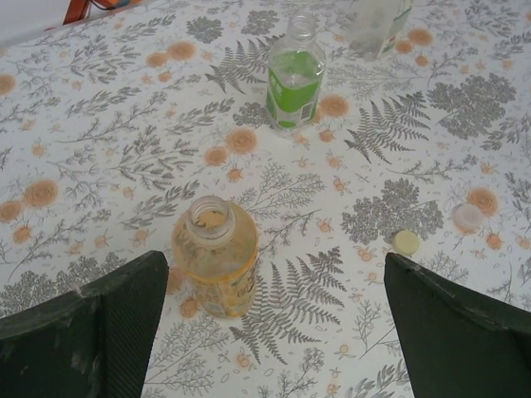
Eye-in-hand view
1. Suppose a lens blur is added that grows stronger with distance from the camera. Which of the yellowish cap at 407,242 or the amber bottle at 216,254 would be less blurred?
the amber bottle
2. Would cropping away the right half of the photo leave the yellowish cap at 407,242 in it?
no
3. If a line-scan sensor read this frame column by column starting from the right edge, which would it capture first, the pale cap at 466,217 or the amber bottle at 216,254?
the pale cap
4. If the image were wrongly displayed as its mirror image, which way would one look from the amber bottle at 216,254 to find the yellowish cap at 407,242, right or left?
left
5. Moving a pointer rightward across the image, is the pale cap at 466,217 reached after the green bottle at 293,78?
yes
